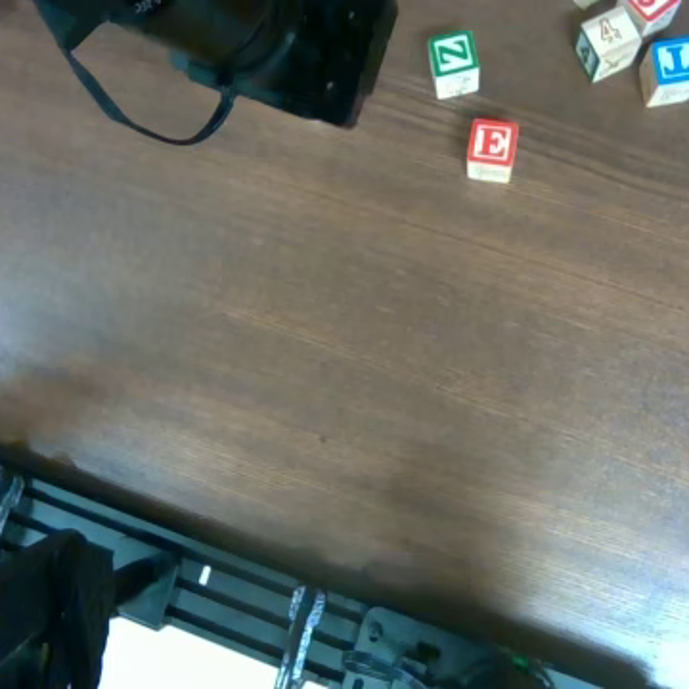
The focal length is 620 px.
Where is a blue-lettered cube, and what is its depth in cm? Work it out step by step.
Position in the image: (670, 69)
Edges: (667, 41), (677, 102)
Apparent size = √((677 − 667)² + (102 − 41)²) = 62 px
Real size ≈ 3.9 cm
Depth = focal length × real size / apparent size = 620 × 3.9 / 62 = 39.0 cm
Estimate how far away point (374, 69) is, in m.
0.295
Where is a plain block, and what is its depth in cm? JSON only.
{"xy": [607, 41], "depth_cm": 41.2}
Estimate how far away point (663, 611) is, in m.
0.398
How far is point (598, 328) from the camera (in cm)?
42.2
